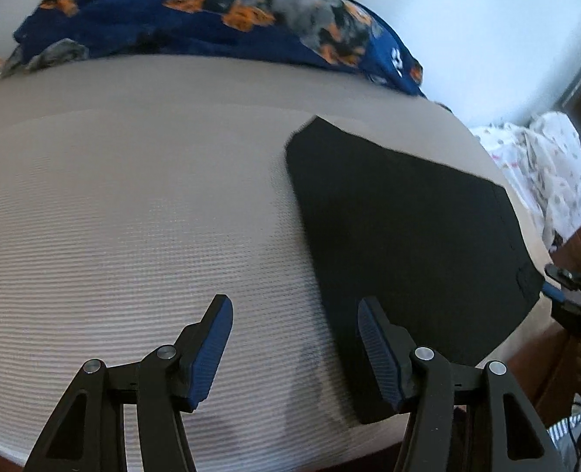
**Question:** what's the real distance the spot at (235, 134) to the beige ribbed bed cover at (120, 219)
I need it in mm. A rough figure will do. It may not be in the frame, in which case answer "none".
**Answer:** 139

